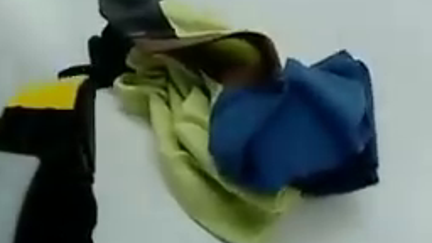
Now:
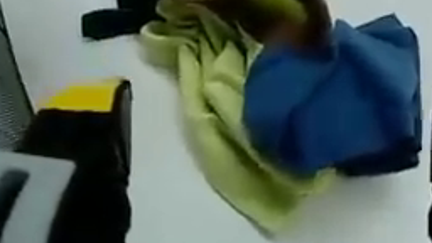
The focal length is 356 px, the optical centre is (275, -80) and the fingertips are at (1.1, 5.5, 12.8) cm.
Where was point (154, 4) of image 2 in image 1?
[124, 57]
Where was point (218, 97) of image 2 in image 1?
[188, 135]
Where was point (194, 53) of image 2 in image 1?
[164, 99]
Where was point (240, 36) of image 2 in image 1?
[204, 80]
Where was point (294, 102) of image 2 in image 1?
[251, 131]
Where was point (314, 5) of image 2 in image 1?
[264, 47]
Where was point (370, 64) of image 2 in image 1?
[321, 96]
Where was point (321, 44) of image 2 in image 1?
[272, 80]
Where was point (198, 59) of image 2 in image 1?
[167, 104]
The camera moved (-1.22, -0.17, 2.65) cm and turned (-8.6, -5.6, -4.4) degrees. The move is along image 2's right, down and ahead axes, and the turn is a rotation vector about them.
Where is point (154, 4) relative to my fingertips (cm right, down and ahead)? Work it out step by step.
In image 1: (124, 57)
Lens distortion: too large to triangulate
Estimated depth ≈ 30.7 cm
Right of the camera ≈ -11.1 cm
Down from the camera ≈ 7.7 cm
Offset = (right, down, depth) − fingertips = (-11.1, 7.7, 30.7) − (1.1, 5.5, 12.8) = (-12.2, 2.2, 17.9) cm
Between the fingers? no
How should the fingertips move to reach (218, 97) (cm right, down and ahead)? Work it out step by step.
In image 1: (188, 135)
Lens distortion: too large to triangulate
Estimated depth ≈ 19.7 cm
Right of the camera ≈ -3.5 cm
Down from the camera ≈ 10.8 cm
Offset = (right, down, depth) − fingertips = (-3.5, 10.8, 19.7) − (1.1, 5.5, 12.8) = (-4.6, 5.3, 6.9) cm
Between the fingers? no
